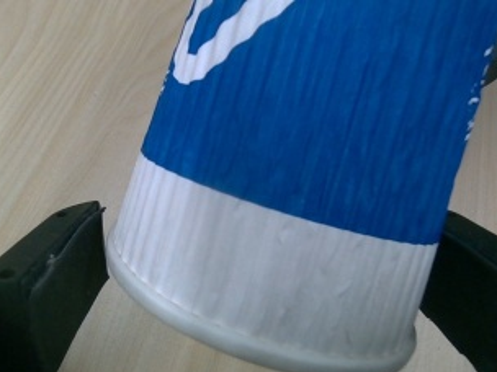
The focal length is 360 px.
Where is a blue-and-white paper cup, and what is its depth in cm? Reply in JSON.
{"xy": [272, 240], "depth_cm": 6.4}
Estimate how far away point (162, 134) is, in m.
0.07
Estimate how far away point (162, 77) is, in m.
0.25
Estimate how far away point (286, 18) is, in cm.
6.0
